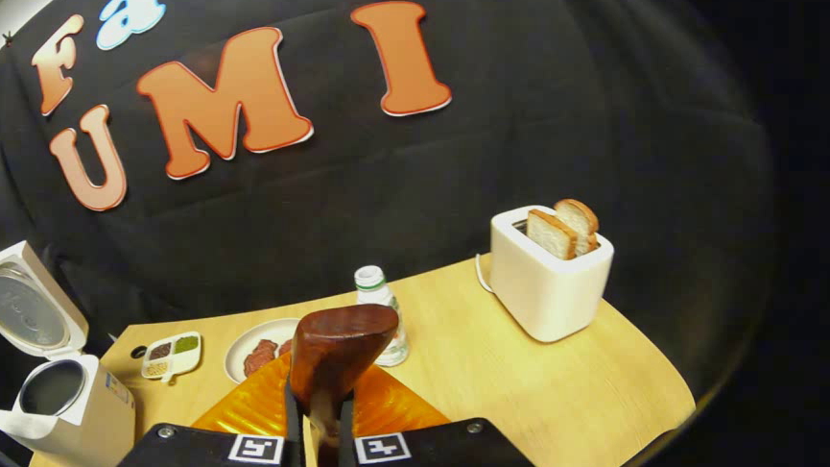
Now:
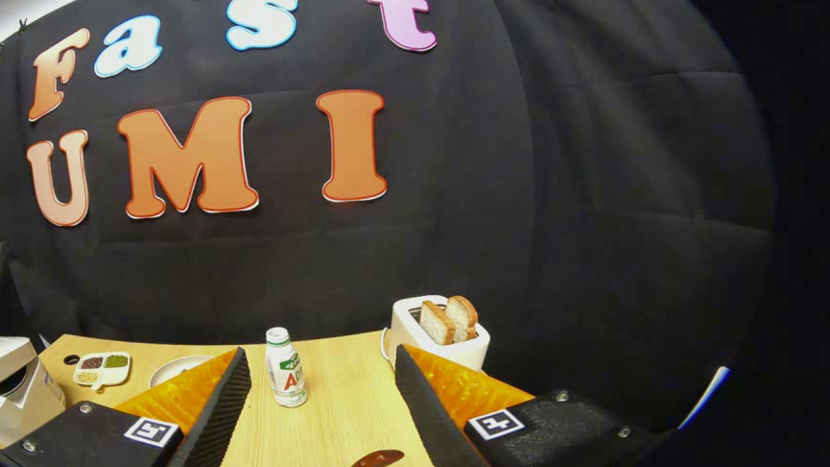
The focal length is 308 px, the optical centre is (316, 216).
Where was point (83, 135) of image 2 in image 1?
[102, 109]
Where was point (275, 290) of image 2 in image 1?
[350, 227]
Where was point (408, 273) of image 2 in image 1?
[493, 188]
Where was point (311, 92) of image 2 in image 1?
[342, 9]
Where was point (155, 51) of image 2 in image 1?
[159, 9]
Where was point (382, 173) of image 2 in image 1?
[442, 80]
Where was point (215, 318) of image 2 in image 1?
[289, 272]
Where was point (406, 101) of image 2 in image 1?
[446, 9]
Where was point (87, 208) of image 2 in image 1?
[125, 184]
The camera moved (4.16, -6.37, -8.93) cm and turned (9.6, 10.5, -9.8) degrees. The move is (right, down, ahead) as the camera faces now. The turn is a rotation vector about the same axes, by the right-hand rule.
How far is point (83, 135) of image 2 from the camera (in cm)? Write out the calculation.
Match in image 1: (102, 109)
Lens distortion: too large to triangulate
Depth ≈ 68.1 cm
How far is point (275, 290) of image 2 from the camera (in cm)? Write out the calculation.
Match in image 1: (350, 227)
Lens distortion: too large to triangulate
Depth ≈ 79.4 cm
